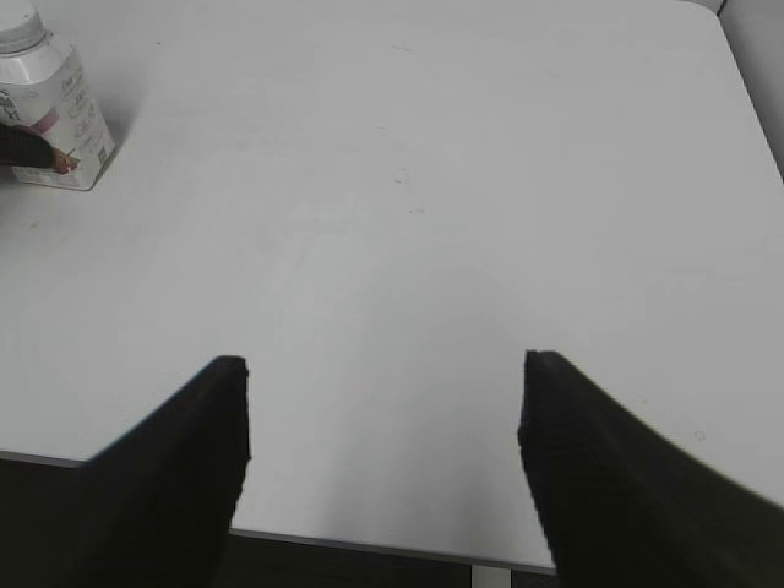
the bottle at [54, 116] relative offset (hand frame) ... Left: 21.1 centimeters, up: 0.2 centimeters, forward: 30.6 centimeters
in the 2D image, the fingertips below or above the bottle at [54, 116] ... Below
